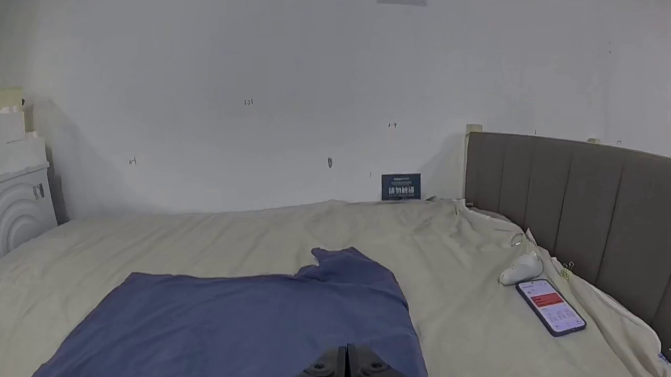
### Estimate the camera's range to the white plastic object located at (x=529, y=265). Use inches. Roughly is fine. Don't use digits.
twenty-two inches

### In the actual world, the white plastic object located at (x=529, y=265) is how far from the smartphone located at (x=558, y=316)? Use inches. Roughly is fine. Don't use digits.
six inches

